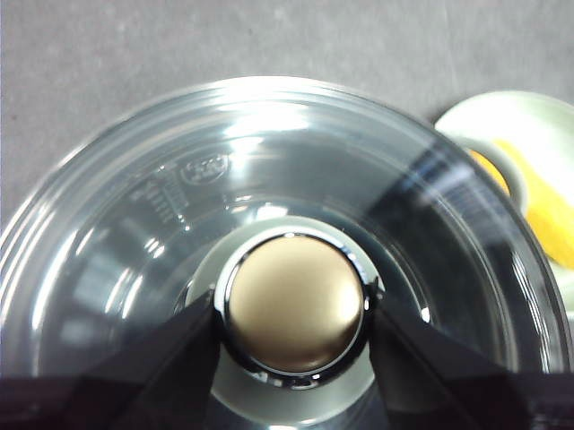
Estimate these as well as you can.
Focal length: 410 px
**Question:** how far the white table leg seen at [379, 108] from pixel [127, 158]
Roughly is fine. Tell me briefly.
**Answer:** I'd need a view that shows the white table leg, and this one doesn't.

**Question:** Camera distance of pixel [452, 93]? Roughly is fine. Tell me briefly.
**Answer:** Around 41 cm.

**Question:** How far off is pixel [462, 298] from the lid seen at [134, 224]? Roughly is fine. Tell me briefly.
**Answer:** roughly 15 cm

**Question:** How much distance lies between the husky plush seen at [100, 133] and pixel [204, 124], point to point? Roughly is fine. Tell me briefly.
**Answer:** I can't tell, because I don't see any husky plush.

